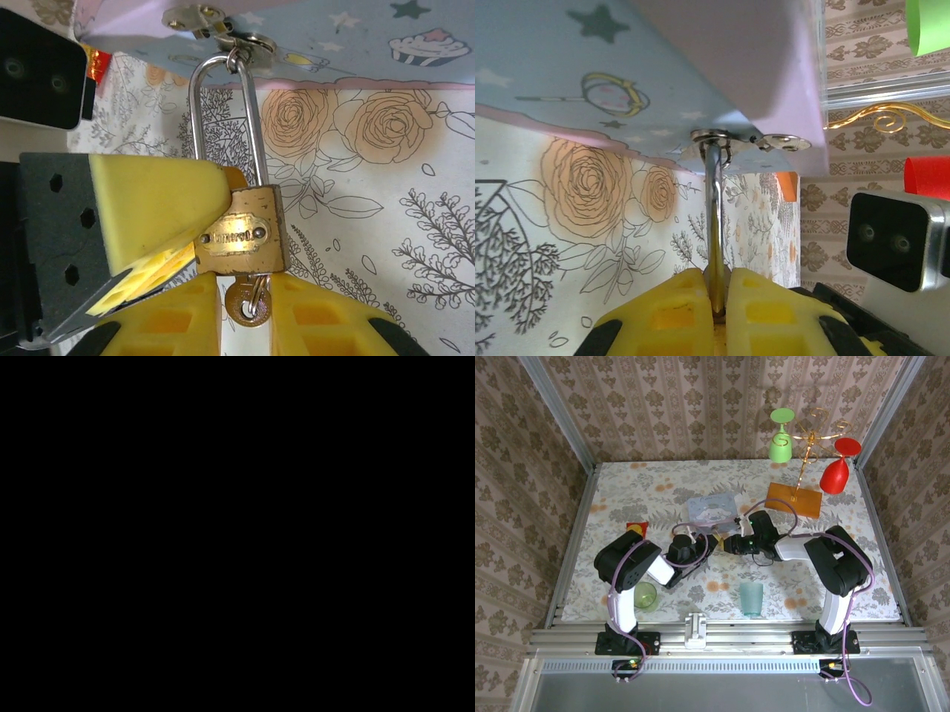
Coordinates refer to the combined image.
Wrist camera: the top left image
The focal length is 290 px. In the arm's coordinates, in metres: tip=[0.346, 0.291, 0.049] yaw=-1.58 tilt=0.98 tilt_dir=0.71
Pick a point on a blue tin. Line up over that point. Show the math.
Blue tin: pixel (371, 29)
Spot straight below the gripper: (243, 288)
Error right in the picture ≈ 0.051 m
Error up in the picture ≈ 0.063 m
Picture right, in the arm's axes = (cos(yaw), sin(yaw)) = (cos(-1.58), sin(-1.58)) = (-0.009, -1.000)
Picture up, in the arm's axes = (-sin(yaw), cos(yaw)) = (1.000, -0.009)
Move = error right · picture right + error up · picture up = 0.051 · (-0.009, -1.000) + 0.063 · (1.000, -0.009) = (0.063, -0.052) m
Goal = tip + move = (0.346, 0.291) + (0.063, -0.052) = (0.409, 0.239) m
Length of the move = √(0.063² + (-0.052)²) = 0.082 m
Lined up before the move (within 0.02 m)? 0.082 ≥ 0.02, so no
